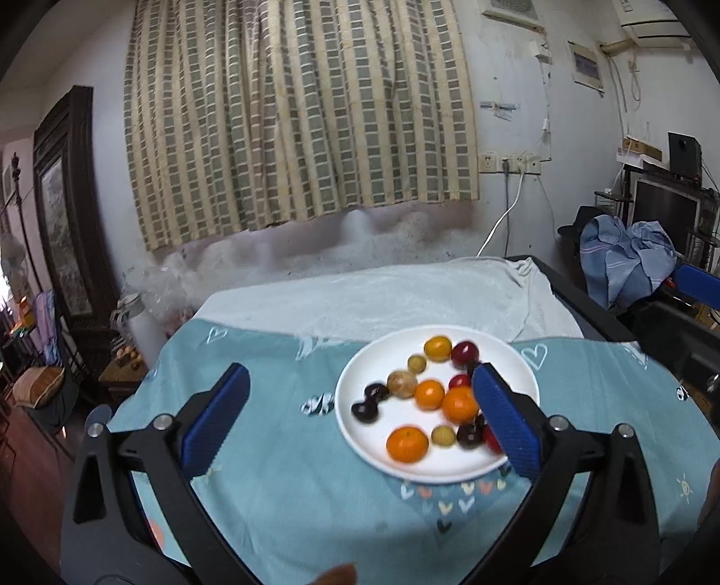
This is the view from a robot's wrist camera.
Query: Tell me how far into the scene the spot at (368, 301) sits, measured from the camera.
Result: 58.2 centimetres
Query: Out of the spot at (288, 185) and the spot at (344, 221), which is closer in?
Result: the spot at (288, 185)
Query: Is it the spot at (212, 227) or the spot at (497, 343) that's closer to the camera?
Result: the spot at (497, 343)
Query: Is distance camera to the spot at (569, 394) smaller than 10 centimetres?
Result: no
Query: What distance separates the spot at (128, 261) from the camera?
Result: 108.8 centimetres
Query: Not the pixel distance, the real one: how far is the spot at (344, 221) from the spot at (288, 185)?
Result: 29.4 centimetres
